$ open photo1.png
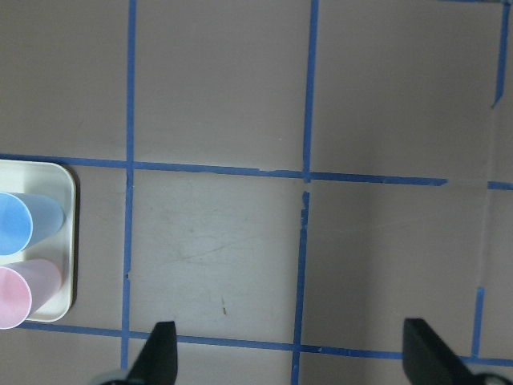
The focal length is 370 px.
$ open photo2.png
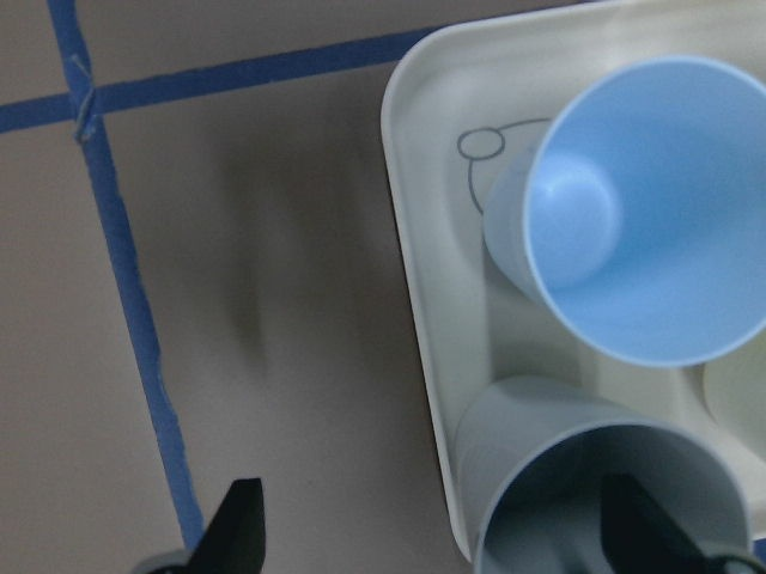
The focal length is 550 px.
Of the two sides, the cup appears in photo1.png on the left.
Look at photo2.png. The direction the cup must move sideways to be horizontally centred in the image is left.
